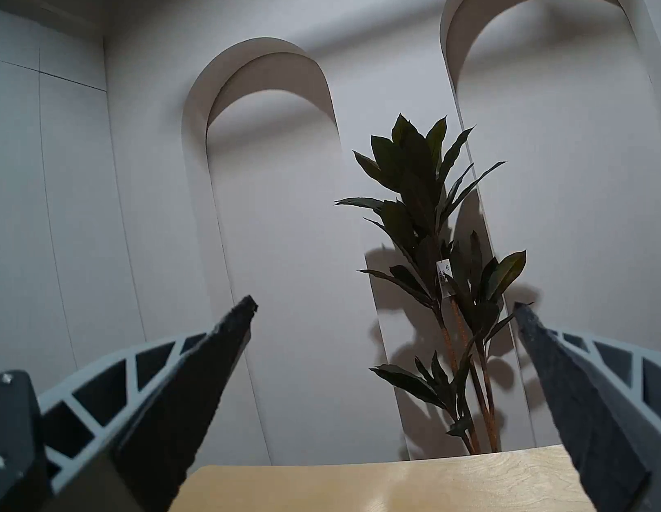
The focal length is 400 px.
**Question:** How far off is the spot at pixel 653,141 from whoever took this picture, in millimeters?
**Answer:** About 1291 millimeters.

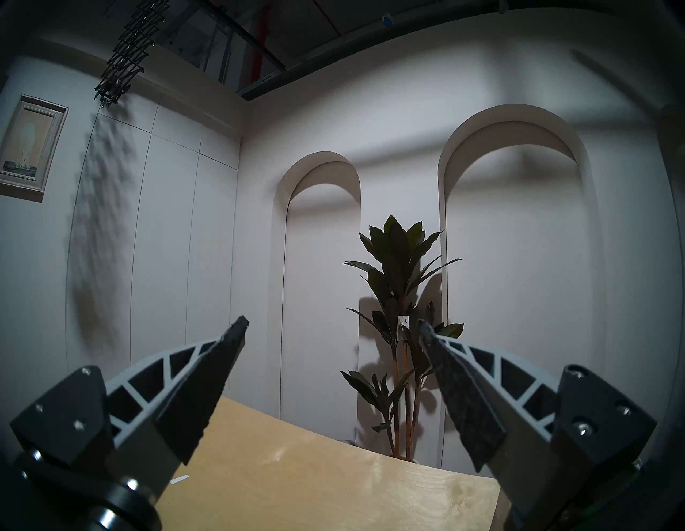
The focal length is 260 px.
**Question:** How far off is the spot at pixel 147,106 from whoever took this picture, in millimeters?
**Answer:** About 1583 millimeters.

